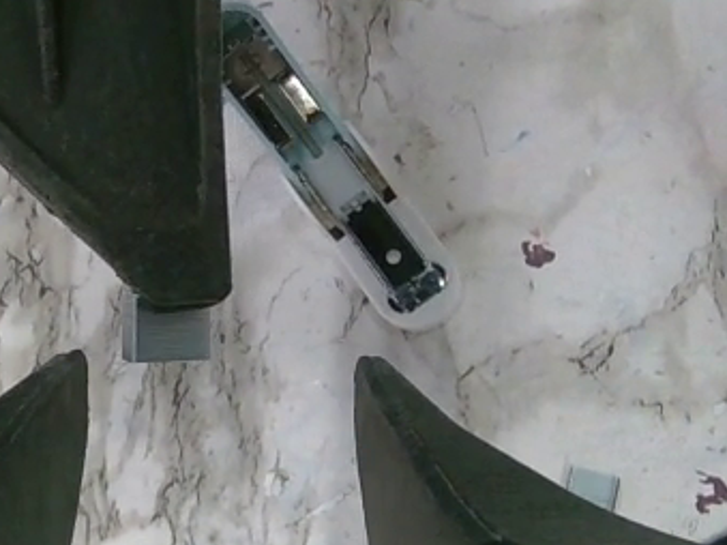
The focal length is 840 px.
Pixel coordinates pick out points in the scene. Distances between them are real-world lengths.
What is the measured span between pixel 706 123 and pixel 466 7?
8.2cm

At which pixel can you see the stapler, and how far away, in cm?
(335, 168), 25.6 cm

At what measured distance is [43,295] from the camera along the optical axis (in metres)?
0.294

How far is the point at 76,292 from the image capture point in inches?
11.47

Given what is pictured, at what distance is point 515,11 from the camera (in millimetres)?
276

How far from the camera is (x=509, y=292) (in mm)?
256

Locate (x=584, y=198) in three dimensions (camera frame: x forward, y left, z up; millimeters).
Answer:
(257, -64, 22)

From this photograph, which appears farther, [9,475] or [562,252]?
[562,252]

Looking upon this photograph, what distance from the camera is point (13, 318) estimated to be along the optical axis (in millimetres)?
295

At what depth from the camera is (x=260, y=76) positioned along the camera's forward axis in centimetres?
23.7

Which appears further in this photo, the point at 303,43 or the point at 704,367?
the point at 303,43

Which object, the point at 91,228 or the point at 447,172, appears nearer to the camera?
the point at 91,228

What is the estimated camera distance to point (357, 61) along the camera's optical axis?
0.936 feet

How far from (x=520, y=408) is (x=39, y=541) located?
0.163m

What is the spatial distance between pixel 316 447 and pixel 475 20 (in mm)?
146

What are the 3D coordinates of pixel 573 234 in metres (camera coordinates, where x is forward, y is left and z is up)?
(0.256, -0.061, 0.011)

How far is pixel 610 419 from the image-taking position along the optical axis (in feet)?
0.795

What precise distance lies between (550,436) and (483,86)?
109mm
